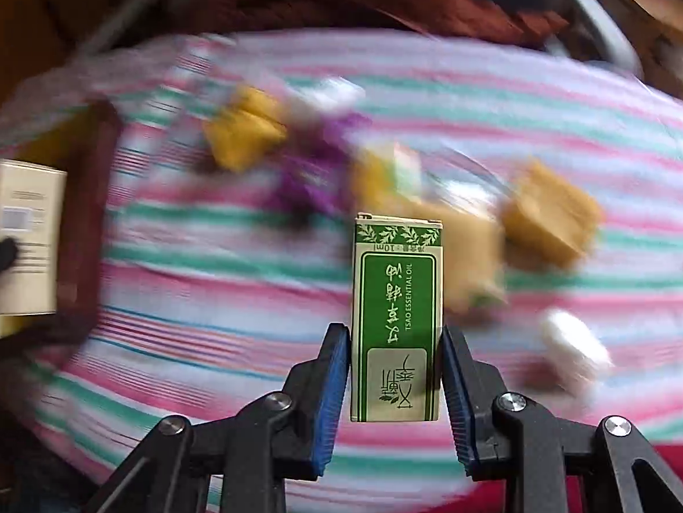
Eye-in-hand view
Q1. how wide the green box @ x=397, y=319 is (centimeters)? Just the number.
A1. 3

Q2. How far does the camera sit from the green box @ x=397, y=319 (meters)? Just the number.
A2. 0.11

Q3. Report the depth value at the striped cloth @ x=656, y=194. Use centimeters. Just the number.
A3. 31

